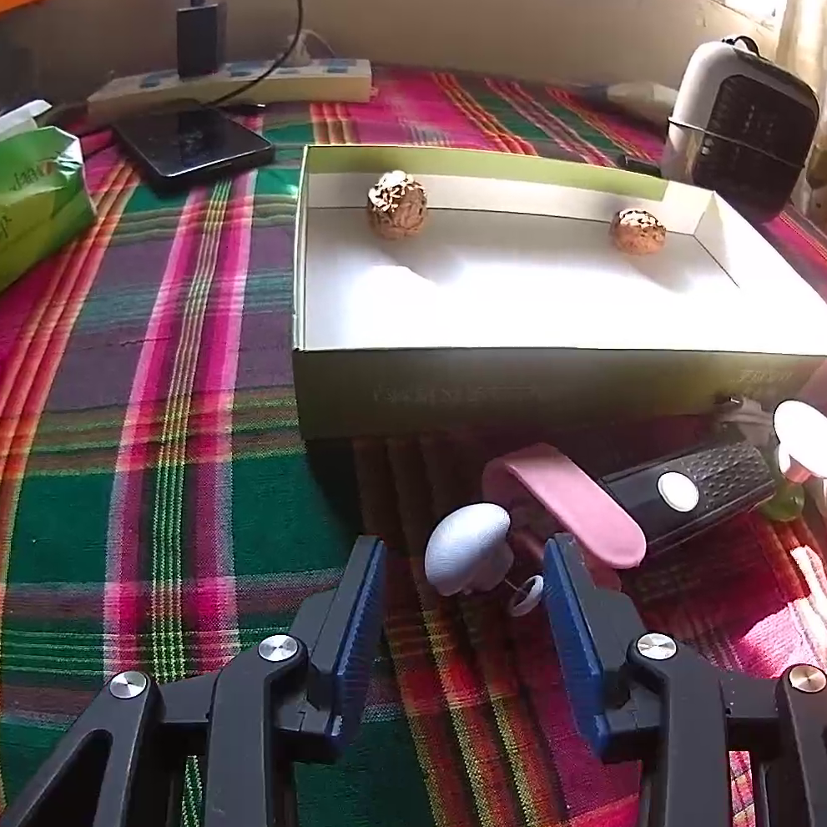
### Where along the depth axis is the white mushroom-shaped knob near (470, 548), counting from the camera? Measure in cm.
11 centimeters

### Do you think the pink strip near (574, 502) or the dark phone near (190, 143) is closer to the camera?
The pink strip

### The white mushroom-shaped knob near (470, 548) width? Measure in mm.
19 millimeters

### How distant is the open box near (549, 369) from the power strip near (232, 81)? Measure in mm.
379 millimeters

